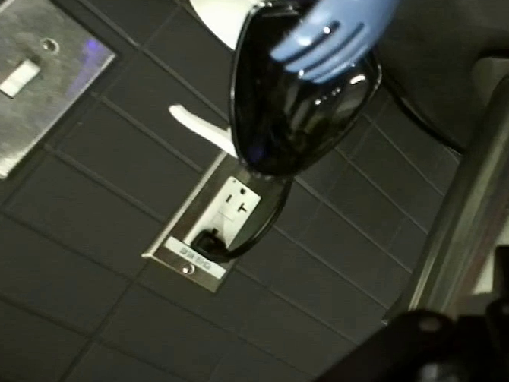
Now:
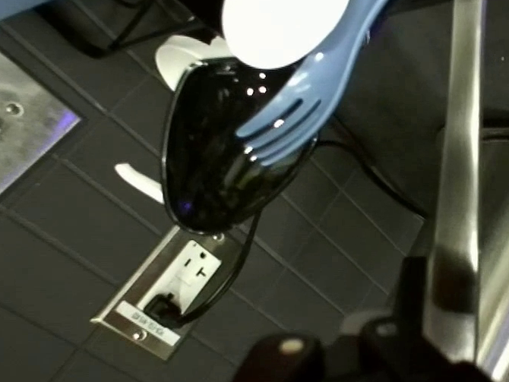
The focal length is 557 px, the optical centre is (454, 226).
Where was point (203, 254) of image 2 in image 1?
[243, 190]
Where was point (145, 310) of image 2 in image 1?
[192, 246]
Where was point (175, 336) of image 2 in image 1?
[222, 270]
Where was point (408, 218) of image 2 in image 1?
[439, 151]
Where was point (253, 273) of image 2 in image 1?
[292, 209]
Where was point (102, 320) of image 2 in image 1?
[153, 255]
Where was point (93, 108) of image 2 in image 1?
[126, 43]
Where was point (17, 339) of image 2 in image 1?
[75, 274]
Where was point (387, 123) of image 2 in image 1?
[420, 53]
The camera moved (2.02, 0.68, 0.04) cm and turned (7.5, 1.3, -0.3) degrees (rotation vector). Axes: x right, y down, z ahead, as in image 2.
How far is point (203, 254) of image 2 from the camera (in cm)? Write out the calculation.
Same point in image 1: (243, 190)
Lens distortion: small
With the camera's turn undone = (243, 190) rotated by (-7.5, -1.3, 0.3) degrees = (228, 262)
Shift in x = 228 - 203 = 25 px
Pixels from centre = 228 - 454 = -226 px
Depth = (focal length * move right - pixels from centre * move ahead) / shift = (557 * 2.02 - (-226) * 0.04) / 25 = (1125.14 - (-9.04)) / 25 = 1134.18 / 25 = 45.4 cm
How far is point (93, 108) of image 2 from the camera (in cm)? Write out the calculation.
Same point in image 1: (126, 43)
Lens distortion: small
With the camera's turn undone = (126, 43) rotated by (-7.5, -1.3, 0.3) degrees = (121, 117)
Shift in x = 121 - 93 = 28 px
Pixels from centre = 121 - 454 = -333 px
Depth = (focal length * move right - pixels from centre * move ahead) / shift = (557 * 2.02 - (-333) * 0.04) / 28 = (1125.14 - (-13.32)) / 28 = 1138.46 / 28 = 40.7 cm
